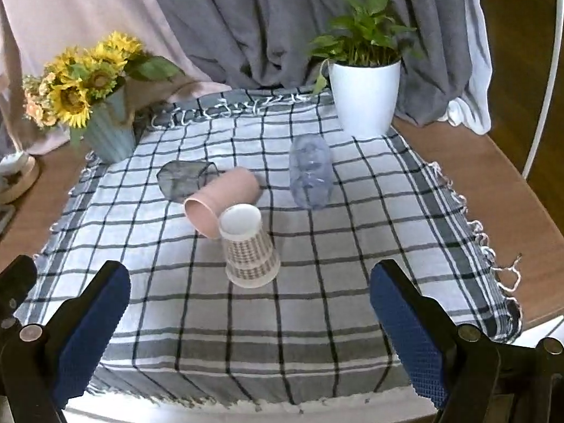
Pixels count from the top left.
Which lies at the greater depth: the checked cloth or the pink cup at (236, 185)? the pink cup
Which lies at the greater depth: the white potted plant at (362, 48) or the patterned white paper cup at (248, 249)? the white potted plant
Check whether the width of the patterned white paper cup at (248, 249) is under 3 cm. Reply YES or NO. NO
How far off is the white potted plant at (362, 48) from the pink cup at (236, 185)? approx. 33.2 cm
